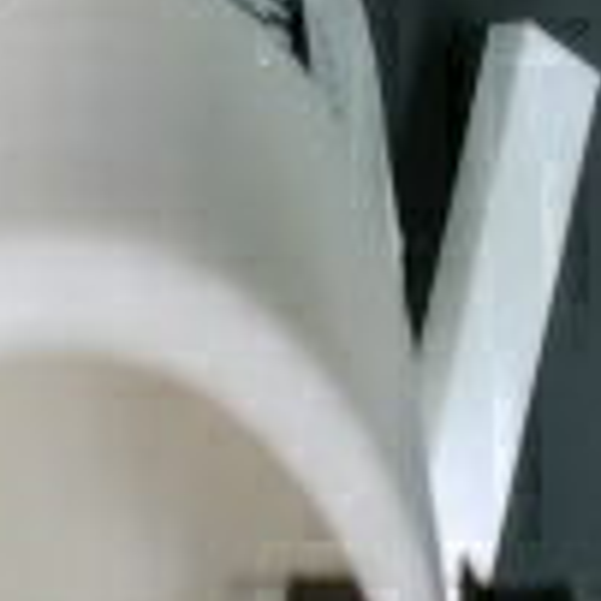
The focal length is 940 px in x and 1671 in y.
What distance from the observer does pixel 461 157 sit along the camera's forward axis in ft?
0.84

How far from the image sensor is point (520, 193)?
226 millimetres

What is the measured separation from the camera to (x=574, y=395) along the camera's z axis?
0.27 meters

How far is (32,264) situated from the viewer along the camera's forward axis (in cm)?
7.4

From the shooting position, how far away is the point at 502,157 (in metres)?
0.23

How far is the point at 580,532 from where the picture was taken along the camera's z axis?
0.27 m

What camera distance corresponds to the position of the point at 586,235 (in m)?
0.26

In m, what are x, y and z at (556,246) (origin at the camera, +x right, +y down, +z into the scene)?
(0.063, -0.007, 0.228)

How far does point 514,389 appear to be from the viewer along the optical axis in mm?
230

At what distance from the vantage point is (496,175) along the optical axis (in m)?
0.23
